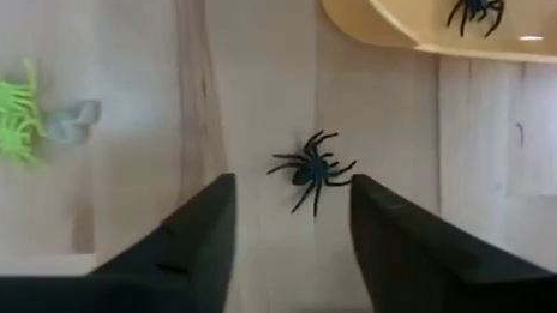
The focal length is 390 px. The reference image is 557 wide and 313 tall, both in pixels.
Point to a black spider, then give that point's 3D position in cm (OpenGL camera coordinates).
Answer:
(311, 170), at (1.3, -0.6, -16.2)

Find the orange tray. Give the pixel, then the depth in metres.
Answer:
[364, 0], 0.101 metres

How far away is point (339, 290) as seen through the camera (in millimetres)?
171

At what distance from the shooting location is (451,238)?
0.240ft

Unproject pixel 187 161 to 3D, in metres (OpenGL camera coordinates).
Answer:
(-0.036, -0.002, -0.154)

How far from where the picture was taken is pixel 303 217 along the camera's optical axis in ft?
0.540

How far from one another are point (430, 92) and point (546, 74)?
56 millimetres

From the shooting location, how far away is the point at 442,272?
2.57 inches

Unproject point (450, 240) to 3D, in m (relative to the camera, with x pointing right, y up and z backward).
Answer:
(0.031, -0.015, -0.072)

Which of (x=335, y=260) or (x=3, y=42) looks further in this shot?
(x=335, y=260)

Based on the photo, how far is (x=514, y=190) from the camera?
17.9cm

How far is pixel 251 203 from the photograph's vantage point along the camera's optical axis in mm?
160

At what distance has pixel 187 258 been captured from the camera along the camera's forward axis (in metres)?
0.063

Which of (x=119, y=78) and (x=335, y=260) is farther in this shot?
(x=335, y=260)

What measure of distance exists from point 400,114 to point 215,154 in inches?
3.11

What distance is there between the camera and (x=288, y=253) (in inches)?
6.51

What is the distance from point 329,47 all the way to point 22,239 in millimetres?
142

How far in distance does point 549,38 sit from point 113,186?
0.191 m
